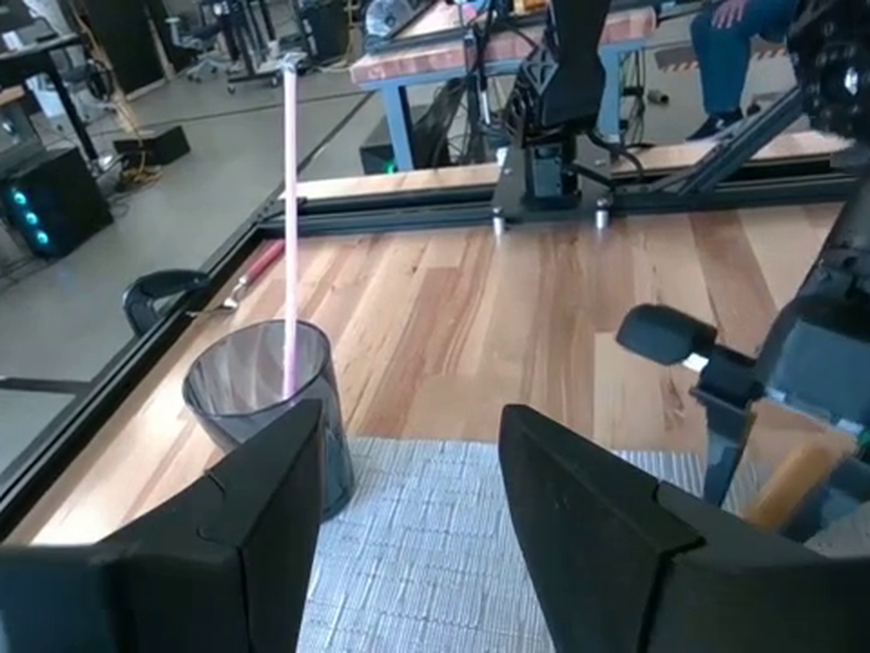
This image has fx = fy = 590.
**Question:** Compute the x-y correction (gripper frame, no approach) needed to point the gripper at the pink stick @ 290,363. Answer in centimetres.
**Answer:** 6.1 cm left, then 9.0 cm down.

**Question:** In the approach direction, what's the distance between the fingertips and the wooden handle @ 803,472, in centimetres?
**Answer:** Roughly 15.0 cm.

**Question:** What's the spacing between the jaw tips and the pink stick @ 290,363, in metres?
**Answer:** Roughly 0.267 m.

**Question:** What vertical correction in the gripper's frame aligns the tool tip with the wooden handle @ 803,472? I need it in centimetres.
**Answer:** 10.8 cm down.

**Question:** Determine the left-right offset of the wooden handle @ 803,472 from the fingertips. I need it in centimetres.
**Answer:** 20.3 cm right.

